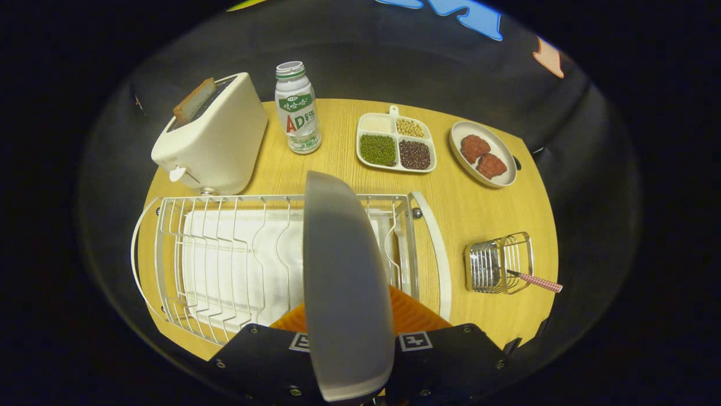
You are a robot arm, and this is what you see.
Prompt: Guess how far point (458,174) is from the lens. Tell me briefly.
Response: Roughly 36.3 cm from the viewpoint.

Prompt: Camera-to-point (433,220) range? Tell me briefly.
Response: The depth is 17.8 cm.

Prompt: Please report the distance between the lens and point (205,269). Tell me briefly.
Response: Depth: 21.4 cm.

